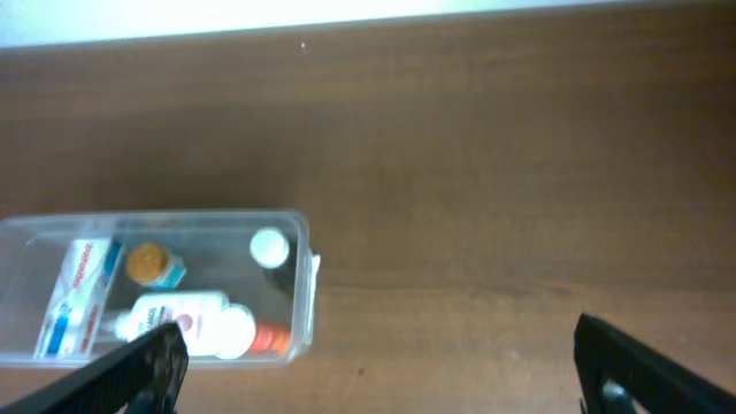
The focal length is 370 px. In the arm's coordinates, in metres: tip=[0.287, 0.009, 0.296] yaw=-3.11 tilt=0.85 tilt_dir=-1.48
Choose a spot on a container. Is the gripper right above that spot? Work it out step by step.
Container: at (205, 237)
Going straight down, the gripper lands at: (386, 365)
Offset right in the image ~ -0.193 m
Offset up in the image ~ 0.124 m
Image right, in the arm's axes = (cos(yaw), sin(yaw)) = (cos(-3.11), sin(-3.11)) = (-1.000, -0.032)
Image up, in the arm's axes = (-sin(yaw), cos(yaw)) = (0.032, -1.000)
Move = offset right * image right + offset up * image up = -0.193 * (-1.000, -0.032) + 0.124 * (0.032, -1.000) = (0.197, -0.118) m
Target = tip + move = (0.287, 0.009) + (0.197, -0.118) = (0.484, -0.109) m
Distance to move = sqrt(0.197**2 + (-0.118)**2) = 0.230 m
Lined up (within 0.02 m)? 0.230 >= 0.02, so no
